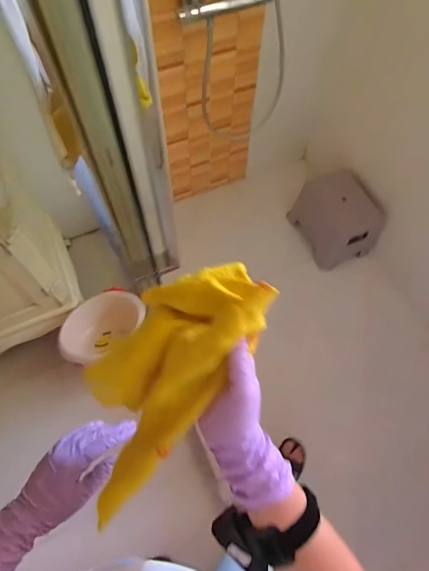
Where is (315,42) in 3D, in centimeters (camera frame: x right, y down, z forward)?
(39.2, -94.7, 143.6)

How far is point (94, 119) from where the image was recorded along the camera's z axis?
15.76 inches

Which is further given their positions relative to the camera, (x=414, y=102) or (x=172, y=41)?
(x=414, y=102)

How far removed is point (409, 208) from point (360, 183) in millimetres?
250

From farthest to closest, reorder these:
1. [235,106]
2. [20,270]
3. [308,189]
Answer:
[308,189]
[235,106]
[20,270]

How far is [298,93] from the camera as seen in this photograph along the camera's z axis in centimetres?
159.4

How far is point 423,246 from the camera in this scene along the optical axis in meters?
1.389

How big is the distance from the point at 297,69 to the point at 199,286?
1546mm

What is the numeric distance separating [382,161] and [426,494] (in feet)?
4.021

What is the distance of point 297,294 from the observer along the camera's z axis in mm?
1679

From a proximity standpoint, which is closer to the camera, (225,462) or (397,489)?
(225,462)

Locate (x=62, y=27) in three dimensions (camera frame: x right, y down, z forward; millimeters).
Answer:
(-131, -223, 318)

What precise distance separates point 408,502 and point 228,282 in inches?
53.98

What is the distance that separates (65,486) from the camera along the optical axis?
425 millimetres

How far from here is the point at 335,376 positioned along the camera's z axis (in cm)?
153.8

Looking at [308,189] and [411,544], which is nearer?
[411,544]

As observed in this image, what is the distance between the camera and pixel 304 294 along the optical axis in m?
1.666

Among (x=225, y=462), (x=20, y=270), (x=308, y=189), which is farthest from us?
(x=308, y=189)

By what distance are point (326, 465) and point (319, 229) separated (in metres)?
0.977

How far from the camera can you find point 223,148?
165.3cm

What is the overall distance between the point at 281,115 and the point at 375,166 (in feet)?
1.598

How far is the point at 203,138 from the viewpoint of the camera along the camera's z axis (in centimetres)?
154.6

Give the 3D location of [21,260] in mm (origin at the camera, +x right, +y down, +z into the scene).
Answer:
(-546, -71, 1042)
